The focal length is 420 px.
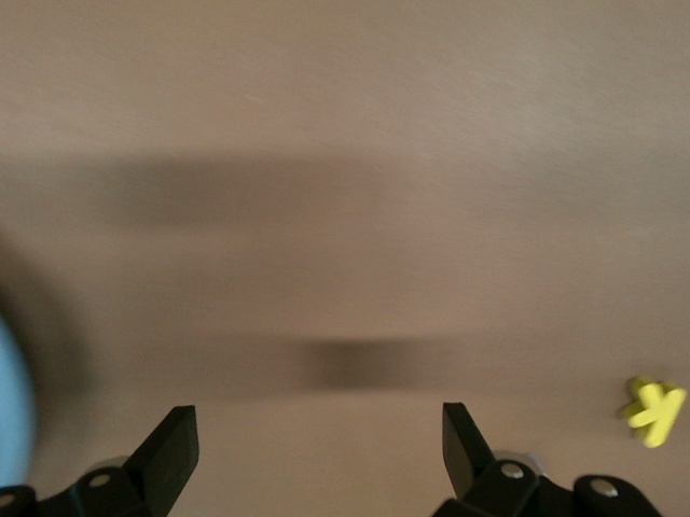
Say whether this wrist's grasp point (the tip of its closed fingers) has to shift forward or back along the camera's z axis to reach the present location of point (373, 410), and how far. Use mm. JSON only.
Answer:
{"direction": "forward", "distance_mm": 50}

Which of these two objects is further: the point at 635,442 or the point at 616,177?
the point at 635,442

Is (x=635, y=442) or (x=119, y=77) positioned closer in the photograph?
(x=119, y=77)

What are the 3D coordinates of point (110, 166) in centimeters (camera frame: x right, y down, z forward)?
(-10.4, -4.1, 18.2)

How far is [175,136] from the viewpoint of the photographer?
0.179m

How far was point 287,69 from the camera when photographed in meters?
0.173

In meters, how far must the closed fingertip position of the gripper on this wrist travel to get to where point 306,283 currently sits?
0.059

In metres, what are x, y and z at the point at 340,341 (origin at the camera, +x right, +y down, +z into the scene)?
(-0.004, 0.040, 0.204)

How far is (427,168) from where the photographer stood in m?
0.184

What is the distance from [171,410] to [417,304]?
0.114 metres

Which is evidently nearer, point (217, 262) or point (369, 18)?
point (369, 18)

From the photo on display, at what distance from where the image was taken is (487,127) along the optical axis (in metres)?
0.180

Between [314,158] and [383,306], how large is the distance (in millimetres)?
75

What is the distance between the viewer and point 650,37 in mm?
171

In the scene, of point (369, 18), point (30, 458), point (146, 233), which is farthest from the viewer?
point (30, 458)

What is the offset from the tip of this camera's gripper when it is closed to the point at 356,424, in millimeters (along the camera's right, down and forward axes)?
(15, 26, 52)

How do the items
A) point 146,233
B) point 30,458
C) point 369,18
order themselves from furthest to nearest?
1. point 30,458
2. point 146,233
3. point 369,18

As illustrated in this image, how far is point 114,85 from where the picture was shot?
174mm

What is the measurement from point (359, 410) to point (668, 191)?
179 millimetres

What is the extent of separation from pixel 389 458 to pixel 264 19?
0.713ft

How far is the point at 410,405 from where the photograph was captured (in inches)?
8.38

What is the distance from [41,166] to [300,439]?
7.01 inches

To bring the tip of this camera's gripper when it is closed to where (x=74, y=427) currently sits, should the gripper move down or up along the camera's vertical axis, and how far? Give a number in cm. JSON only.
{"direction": "down", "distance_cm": 2.7}

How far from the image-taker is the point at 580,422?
0.217 meters

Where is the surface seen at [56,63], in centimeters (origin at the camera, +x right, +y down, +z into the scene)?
(-12.1, -8.2, 17.1)

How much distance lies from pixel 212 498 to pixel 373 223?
17.4cm

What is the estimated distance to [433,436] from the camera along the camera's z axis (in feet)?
0.714
